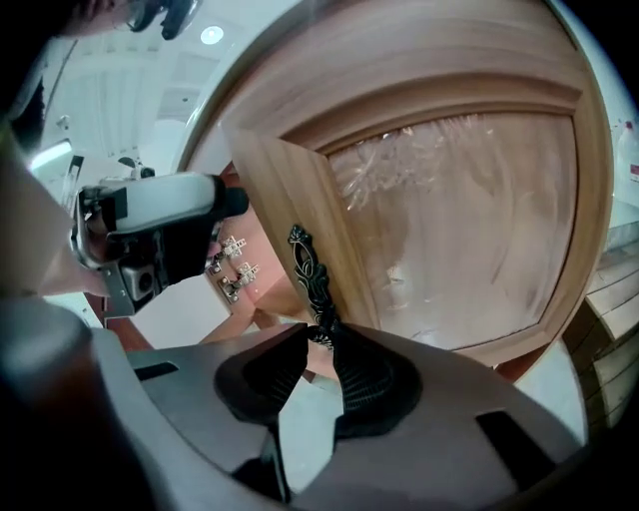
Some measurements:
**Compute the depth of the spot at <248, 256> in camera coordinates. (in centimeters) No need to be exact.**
It's about 36 cm away.

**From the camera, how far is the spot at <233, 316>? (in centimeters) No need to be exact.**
I'd say 29 cm.

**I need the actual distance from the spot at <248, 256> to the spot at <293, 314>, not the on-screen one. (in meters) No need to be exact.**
That's roughly 0.19 m.

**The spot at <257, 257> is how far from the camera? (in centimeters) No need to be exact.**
It's 38 cm away.

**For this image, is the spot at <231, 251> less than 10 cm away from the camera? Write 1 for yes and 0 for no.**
0

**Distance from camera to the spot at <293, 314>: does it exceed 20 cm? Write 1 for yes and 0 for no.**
1

